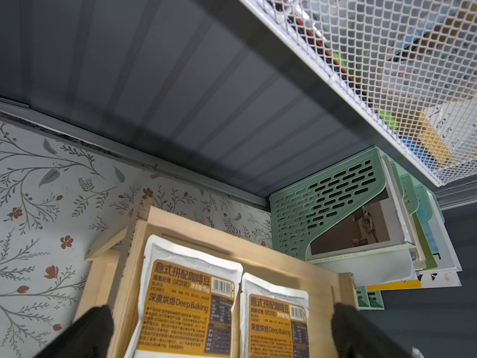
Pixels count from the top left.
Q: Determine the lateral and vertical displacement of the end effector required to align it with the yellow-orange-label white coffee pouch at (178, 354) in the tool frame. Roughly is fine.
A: 3 cm left; 8 cm down
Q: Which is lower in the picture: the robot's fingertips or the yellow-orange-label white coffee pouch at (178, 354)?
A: the yellow-orange-label white coffee pouch at (178, 354)
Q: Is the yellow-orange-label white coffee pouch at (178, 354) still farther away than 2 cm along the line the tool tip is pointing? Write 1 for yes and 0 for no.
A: 1
